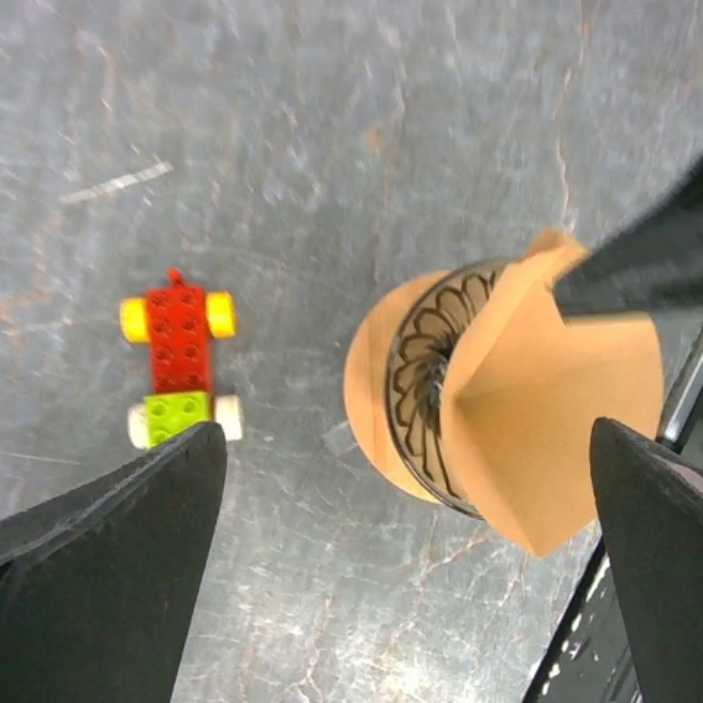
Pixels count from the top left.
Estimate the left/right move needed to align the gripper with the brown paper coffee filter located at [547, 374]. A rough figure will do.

right by 6 cm

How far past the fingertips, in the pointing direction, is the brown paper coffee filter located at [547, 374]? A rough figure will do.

approx. 10 cm

